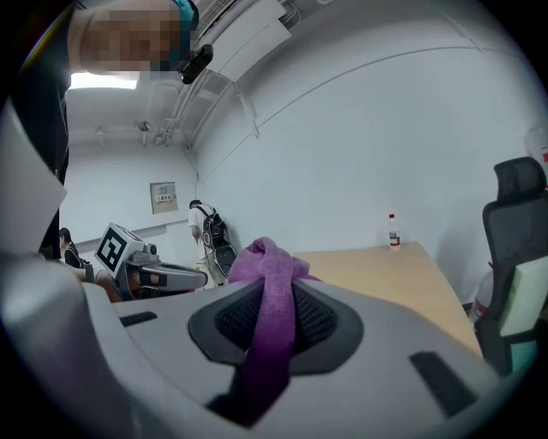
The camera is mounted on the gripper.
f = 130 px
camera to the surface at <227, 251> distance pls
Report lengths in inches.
61in

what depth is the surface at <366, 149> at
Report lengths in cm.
73cm

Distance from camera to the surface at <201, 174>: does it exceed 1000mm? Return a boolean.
true

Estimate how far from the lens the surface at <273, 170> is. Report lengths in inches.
49in

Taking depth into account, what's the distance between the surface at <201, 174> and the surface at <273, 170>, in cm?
181cm

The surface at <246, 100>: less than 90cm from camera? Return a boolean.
false

